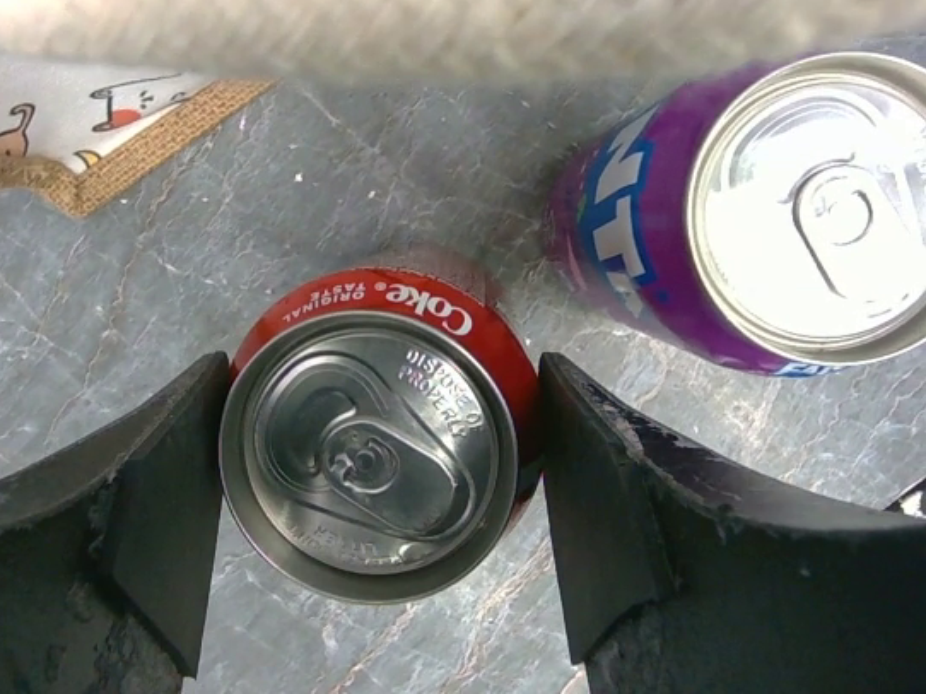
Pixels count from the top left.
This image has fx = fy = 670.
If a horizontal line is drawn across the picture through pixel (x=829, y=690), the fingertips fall above it.
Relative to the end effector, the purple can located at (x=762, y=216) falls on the right.
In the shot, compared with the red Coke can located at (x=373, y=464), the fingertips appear higher.
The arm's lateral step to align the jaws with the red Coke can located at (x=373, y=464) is 0.2 centimetres to the left.
